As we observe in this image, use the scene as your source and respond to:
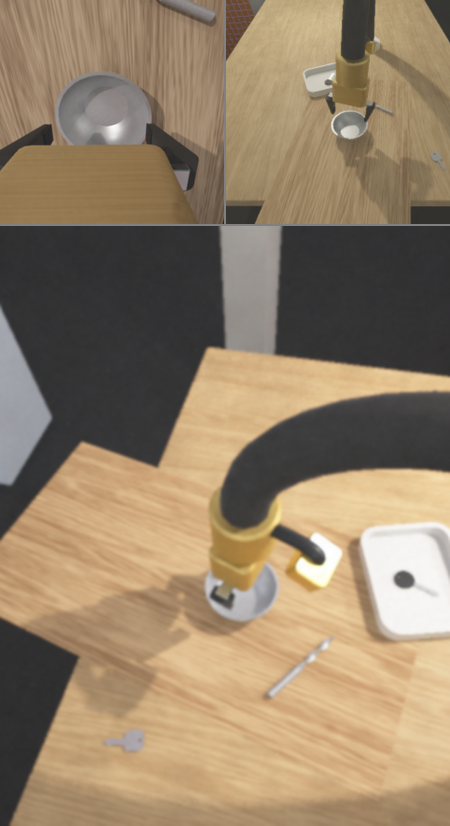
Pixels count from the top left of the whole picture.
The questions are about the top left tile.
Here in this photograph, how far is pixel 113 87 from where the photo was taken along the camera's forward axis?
18.8 centimetres

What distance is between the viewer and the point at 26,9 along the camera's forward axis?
167mm

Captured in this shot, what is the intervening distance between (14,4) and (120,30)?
9.8cm

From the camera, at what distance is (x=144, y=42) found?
17.2 centimetres

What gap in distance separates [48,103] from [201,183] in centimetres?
21.7

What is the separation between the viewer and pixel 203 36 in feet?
0.54

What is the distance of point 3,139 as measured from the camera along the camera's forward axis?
0.23 meters

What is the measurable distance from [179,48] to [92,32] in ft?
0.27

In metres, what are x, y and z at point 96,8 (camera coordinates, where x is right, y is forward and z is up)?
(-0.013, 0.163, 0.092)

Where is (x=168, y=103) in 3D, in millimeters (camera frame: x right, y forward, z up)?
(60, 195, 9)

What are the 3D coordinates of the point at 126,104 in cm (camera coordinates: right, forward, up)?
(1.5, 19.5, 0.8)

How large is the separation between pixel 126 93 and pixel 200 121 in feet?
0.29

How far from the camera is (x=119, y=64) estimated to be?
0.18m

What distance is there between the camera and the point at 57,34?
174 millimetres

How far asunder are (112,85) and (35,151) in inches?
4.71

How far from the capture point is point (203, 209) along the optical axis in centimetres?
25.7

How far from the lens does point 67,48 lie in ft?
0.59
